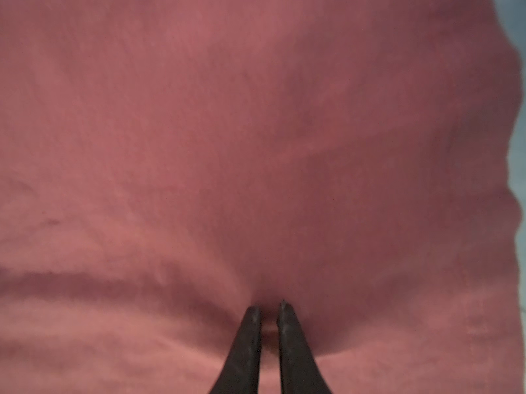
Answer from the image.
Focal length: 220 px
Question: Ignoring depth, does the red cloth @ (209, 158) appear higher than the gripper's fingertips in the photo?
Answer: Yes.

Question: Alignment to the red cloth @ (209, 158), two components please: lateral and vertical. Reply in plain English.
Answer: That's 2.4 centimetres left and 6.1 centimetres up.

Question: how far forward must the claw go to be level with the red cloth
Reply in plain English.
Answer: Estimated 2.1 centimetres.

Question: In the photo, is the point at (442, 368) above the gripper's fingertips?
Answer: No.

